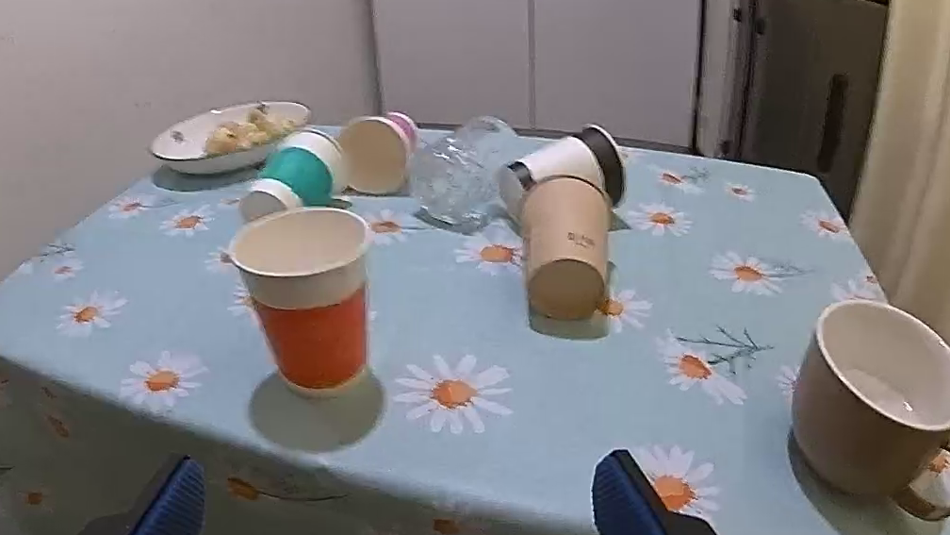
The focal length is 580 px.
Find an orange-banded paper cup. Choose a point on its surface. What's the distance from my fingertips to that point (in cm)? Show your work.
Where the fingertips would meet: pixel (399, 471), depth ≈ 12.9 cm
Orange-banded paper cup: pixel (319, 283), depth ≈ 28.0 cm
Ahead = object depth − fingertip depth = 28.0 − 12.9 = 15.1 cm
Right of the fingertips ≈ -3.7 cm
Down from the fingertips ≈ -5.0 cm
Total distance = √(ahead² + right² + down²) = √(15.1² + (-3.7)² + (-5.0)²) = 16.3 cm
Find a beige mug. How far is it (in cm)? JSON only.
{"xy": [880, 390], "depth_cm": 25.2}
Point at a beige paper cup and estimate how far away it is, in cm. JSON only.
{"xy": [566, 214], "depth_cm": 36.8}
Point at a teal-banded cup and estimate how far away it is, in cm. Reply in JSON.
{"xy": [304, 172], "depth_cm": 48.3}
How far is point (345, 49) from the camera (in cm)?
164.2
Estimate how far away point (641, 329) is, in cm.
35.8
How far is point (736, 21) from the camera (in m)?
1.090
